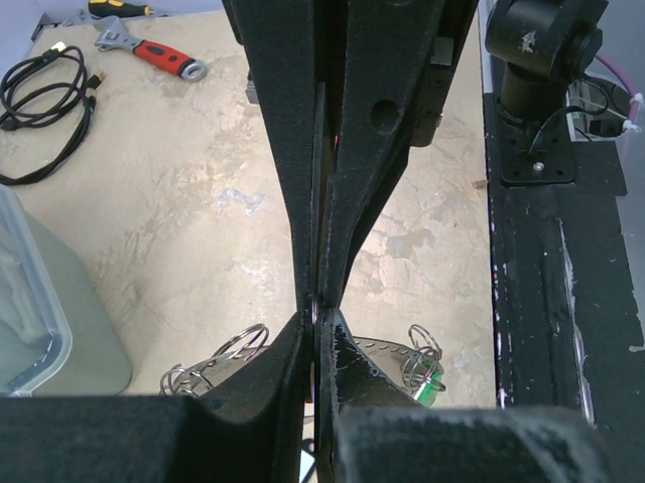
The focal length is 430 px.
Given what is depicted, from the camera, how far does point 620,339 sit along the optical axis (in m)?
0.332

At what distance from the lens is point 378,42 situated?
10.2cm

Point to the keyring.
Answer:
(423,354)

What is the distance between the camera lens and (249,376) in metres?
0.088

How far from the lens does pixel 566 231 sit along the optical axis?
1.260ft

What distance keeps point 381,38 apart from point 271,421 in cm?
8.6

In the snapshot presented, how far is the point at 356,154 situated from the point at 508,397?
29.5 cm

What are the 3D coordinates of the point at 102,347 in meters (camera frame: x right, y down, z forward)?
(-0.188, 0.091, 0.377)

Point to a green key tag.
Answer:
[427,382]

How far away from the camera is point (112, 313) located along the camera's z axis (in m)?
0.452

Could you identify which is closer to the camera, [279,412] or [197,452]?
[197,452]

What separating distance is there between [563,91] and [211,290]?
0.390 m

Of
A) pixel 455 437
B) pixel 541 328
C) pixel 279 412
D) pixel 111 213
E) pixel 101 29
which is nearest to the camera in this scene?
pixel 455 437

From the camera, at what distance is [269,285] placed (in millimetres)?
429

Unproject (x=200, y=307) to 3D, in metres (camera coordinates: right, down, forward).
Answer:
(-0.121, 0.066, 0.434)

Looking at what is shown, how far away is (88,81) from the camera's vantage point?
63.7 cm

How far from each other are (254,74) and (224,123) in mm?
462

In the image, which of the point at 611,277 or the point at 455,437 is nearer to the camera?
the point at 455,437

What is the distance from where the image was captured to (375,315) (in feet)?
1.288
